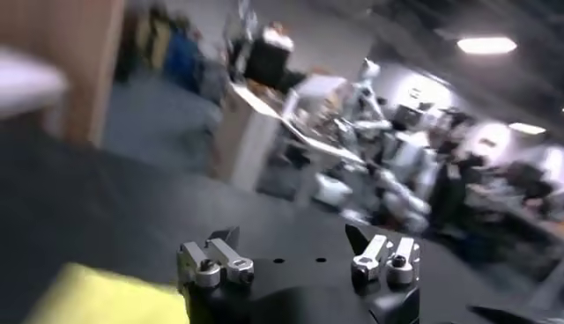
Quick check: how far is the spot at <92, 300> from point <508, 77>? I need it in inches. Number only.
254.3

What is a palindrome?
A palindrome is a word or phrase that reads the same forwards and backwards.

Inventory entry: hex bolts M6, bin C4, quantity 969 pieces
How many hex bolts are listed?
969 pieces

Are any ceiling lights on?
Yes, they are lit

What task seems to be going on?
Unclear; the camera is moving

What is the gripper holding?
Nothing visible

